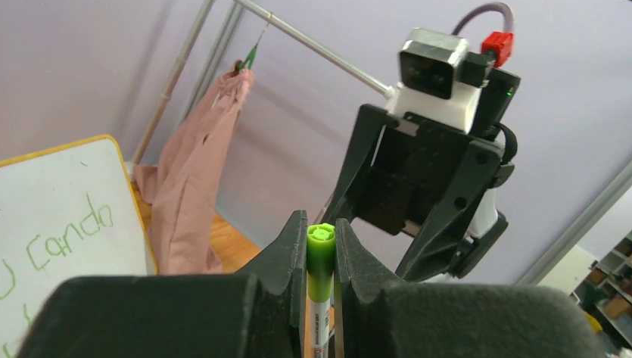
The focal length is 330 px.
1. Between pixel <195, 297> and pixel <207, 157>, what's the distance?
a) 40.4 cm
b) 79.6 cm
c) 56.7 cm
c)
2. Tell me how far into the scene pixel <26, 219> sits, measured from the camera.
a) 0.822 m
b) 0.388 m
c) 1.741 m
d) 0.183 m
b)
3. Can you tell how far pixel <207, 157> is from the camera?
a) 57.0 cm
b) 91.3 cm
a)
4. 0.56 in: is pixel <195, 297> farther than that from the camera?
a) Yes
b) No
a)
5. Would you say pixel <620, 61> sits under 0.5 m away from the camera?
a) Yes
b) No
b)
